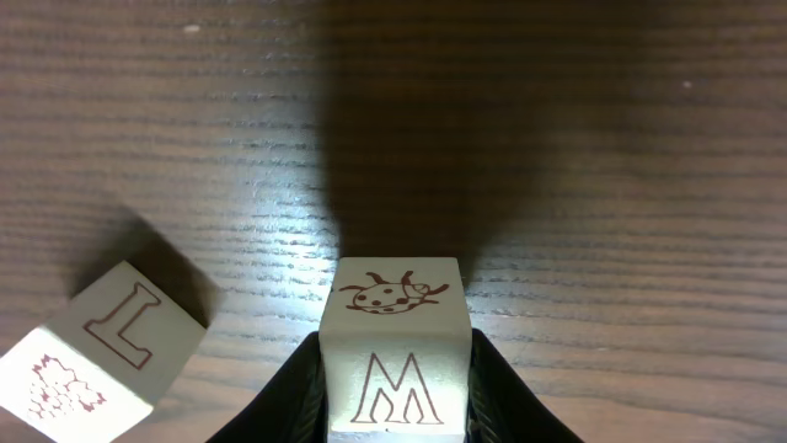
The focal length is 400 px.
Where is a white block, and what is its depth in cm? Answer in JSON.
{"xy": [91, 369], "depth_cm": 8.7}
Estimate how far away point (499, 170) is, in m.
0.094
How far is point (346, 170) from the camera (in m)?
0.096
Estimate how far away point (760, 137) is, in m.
0.088
